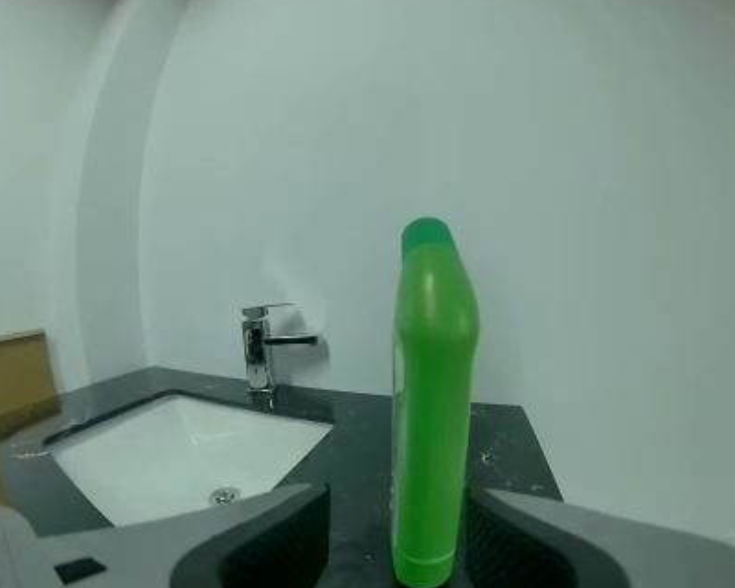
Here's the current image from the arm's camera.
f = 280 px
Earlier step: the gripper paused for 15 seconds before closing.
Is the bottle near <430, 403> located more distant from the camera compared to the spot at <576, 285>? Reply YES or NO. NO
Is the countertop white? No, it's dark.
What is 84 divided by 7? It's 12.
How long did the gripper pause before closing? The gripper paused for 15 seconds.
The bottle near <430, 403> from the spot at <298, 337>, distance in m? 0.429 m
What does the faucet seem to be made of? The faucet seems to be made of shiny chrome metal.
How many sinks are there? There is one sink.
